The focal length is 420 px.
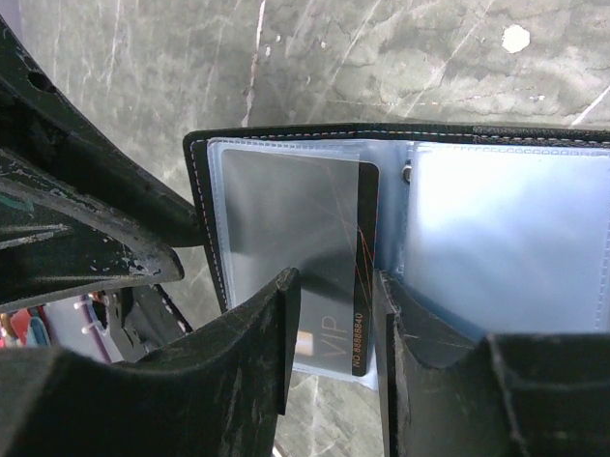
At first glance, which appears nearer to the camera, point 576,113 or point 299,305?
point 576,113

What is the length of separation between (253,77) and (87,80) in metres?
0.261

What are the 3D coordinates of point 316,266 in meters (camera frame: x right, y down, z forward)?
(0.004, 0.013, 0.144)

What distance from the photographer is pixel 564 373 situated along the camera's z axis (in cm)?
3.0

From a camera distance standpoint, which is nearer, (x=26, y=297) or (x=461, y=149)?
(x=461, y=149)

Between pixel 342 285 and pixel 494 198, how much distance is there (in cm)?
6.0

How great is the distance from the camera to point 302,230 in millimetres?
141

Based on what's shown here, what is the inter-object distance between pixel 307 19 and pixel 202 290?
181 mm

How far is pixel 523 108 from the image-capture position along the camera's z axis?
107 millimetres

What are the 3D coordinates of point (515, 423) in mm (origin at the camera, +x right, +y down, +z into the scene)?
(15, 14, 28)

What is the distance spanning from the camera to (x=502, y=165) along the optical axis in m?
0.099

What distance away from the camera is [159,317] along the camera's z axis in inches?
13.63

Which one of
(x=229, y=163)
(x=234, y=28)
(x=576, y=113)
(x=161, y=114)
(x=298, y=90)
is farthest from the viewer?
(x=161, y=114)

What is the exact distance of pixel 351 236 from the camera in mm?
134

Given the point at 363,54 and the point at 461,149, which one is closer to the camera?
the point at 461,149

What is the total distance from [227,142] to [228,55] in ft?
0.303

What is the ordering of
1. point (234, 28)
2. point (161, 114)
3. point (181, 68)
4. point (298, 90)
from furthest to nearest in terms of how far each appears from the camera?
point (161, 114) > point (181, 68) > point (234, 28) > point (298, 90)

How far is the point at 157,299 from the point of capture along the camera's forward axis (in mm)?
343

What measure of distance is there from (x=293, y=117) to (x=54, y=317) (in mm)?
667

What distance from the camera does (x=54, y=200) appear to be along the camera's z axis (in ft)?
0.449

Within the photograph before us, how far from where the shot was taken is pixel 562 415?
28mm

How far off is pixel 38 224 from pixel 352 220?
10.4 centimetres

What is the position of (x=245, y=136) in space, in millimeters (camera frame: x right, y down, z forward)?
(-19, -30, 139)
